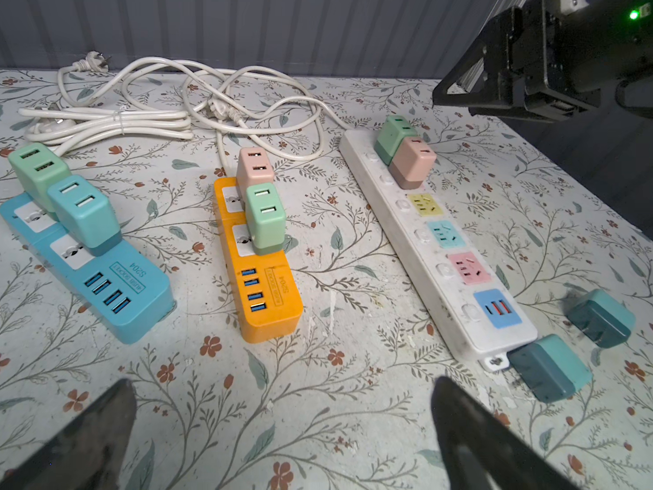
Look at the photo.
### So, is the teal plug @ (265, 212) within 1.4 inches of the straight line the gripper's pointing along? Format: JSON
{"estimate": true}

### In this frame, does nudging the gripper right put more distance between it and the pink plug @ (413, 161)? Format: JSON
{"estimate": false}

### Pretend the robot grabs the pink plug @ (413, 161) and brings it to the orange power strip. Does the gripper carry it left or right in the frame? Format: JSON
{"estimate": "left"}

